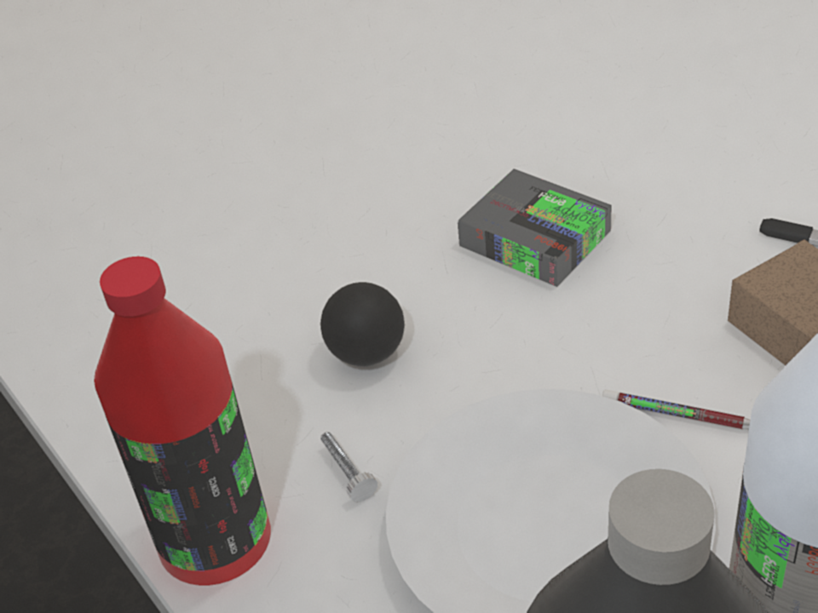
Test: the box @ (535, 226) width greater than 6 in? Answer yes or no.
No
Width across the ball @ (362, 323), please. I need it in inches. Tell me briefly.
About 2.2 in.
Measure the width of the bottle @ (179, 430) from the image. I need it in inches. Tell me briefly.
About 2.6 in.
